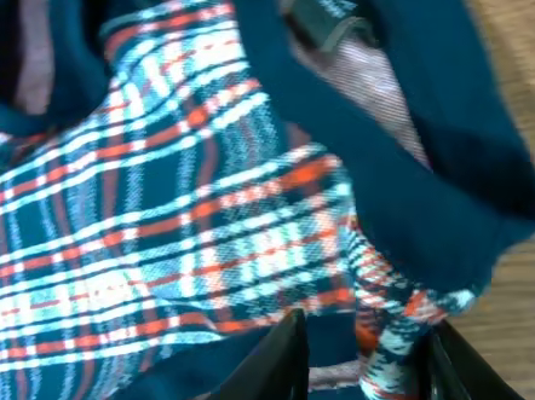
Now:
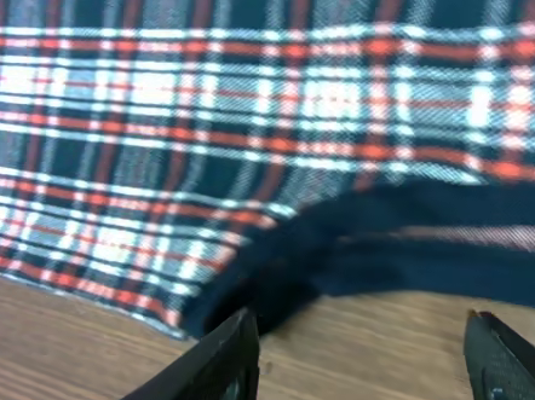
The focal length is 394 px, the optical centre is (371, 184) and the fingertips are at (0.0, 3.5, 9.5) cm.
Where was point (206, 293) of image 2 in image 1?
out of view
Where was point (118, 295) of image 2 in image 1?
out of view
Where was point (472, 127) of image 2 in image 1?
[188, 297]
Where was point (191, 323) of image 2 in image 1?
out of view
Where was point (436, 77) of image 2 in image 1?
[155, 256]
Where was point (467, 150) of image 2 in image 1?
[200, 314]
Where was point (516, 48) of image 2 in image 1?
[198, 213]
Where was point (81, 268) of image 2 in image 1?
out of view
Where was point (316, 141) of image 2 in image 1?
[110, 330]
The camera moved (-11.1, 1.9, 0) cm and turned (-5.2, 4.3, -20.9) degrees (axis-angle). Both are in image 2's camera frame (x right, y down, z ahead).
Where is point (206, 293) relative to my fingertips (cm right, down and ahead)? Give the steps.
Match in image 1: out of view, so can't triangulate
Depth ≈ 14.2 cm
Right of the camera = (x − centre x) × depth ÷ focal length = (206 − 371) × 14.2 ÷ 394 = -5.9 cm
Down from the camera = (y − centre y) × depth ÷ focal length = (293 − 184) × 14.2 ÷ 394 = 3.9 cm
Offset = (right, down, depth) − fingertips = (-5.9, 3.9, 14.2) − (0.0, 3.5, 9.5) = (-5.9, 0.4, 4.7) cm
Between the fingers? no
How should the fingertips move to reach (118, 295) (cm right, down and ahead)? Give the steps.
Match in image 1: out of view, so can't triangulate
Depth ≈ 16.7 cm
Right of the camera ≈ -10.9 cm
Down from the camera ≈ 4.8 cm
Offset = (right, down, depth) − fingertips = (-10.9, 4.8, 16.7) − (0.0, 3.5, 9.5) = (-10.9, 1.3, 7.2) cm
Between the fingers? no
